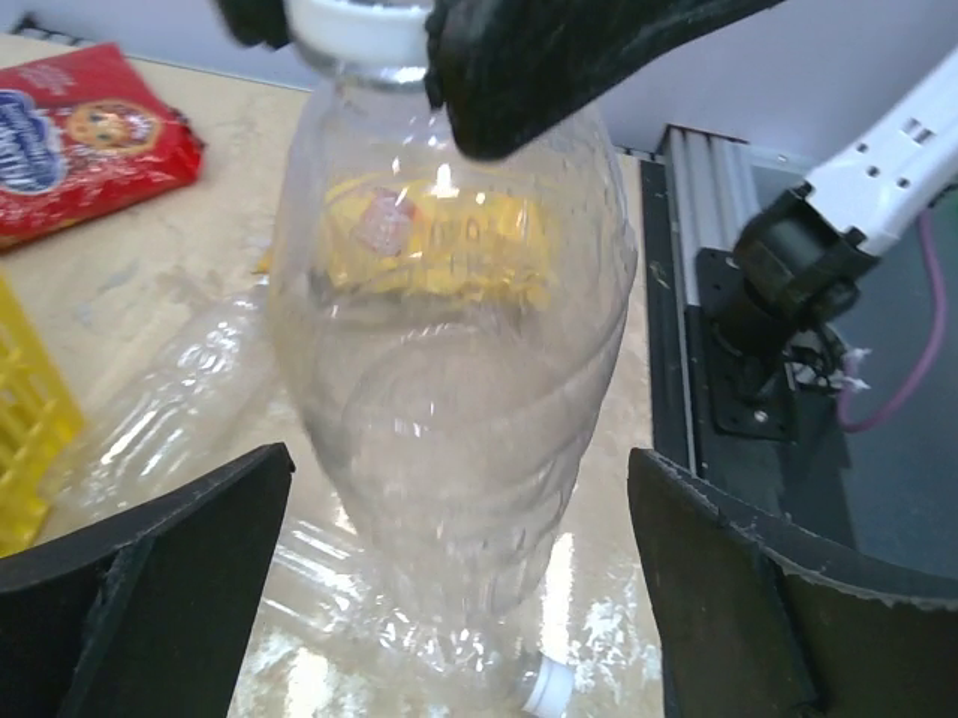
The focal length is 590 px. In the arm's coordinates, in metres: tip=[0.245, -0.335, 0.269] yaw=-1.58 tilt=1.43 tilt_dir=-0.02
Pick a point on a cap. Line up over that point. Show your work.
Cap: pixel (550, 696)
Where the gripper would land: (429, 632)
Error right in the image ≈ 0.065 m
Error up in the image ≈ -0.038 m
Image right, in the arm's axes = (cos(yaw), sin(yaw)) = (cos(-1.58), sin(-1.58)) = (-0.009, -1.000)
Image up, in the arm's axes = (-sin(yaw), cos(yaw)) = (1.000, -0.009)
Move = error right × image right + error up × image up = 0.065 × (-0.009, -1.000) + (-0.038) × (1.000, -0.009) = (-0.039, -0.065) m
New position = tip + move = (0.245, -0.335) + (-0.039, -0.065) = (0.206, -0.400) m
Distance to move = √((-0.039)² + (-0.065)²) = 0.076 m
Lined up before the move (within 0.02 m)? 0.076 ≥ 0.02, so no
